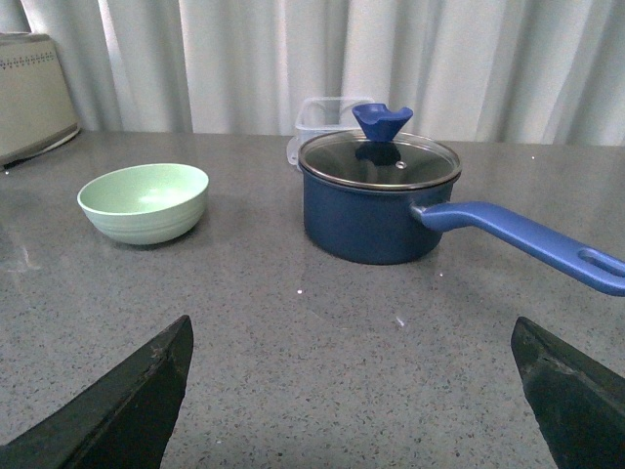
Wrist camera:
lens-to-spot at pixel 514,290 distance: 36.0 centimeters
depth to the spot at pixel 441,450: 22.8 centimeters
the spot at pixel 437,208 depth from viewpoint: 32.9 centimeters
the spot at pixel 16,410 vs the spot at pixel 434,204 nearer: The spot at pixel 16,410
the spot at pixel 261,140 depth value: 74.8 centimeters
